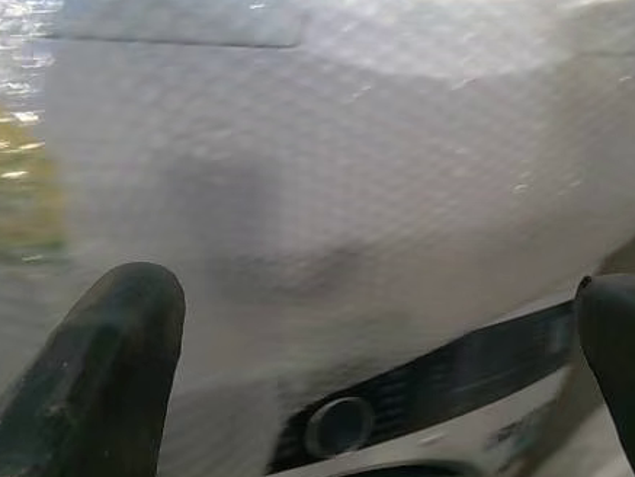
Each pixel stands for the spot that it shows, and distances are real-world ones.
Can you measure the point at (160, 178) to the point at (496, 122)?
6 inches
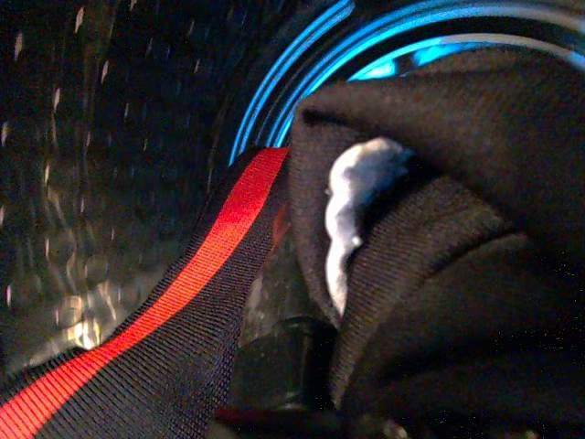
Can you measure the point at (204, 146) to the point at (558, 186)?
20 inches
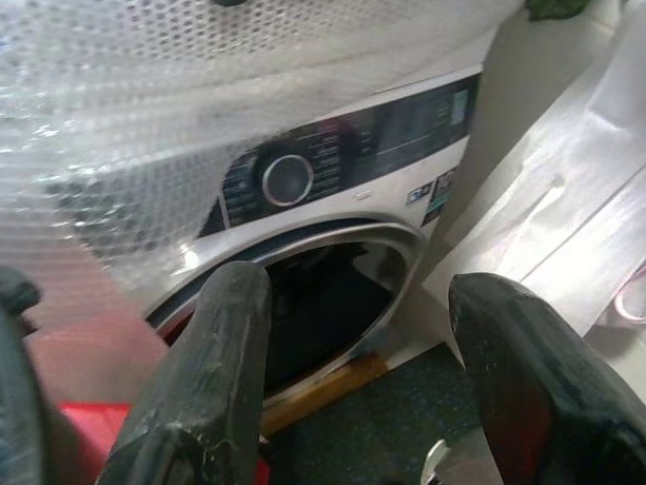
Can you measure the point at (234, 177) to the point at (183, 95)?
4 inches
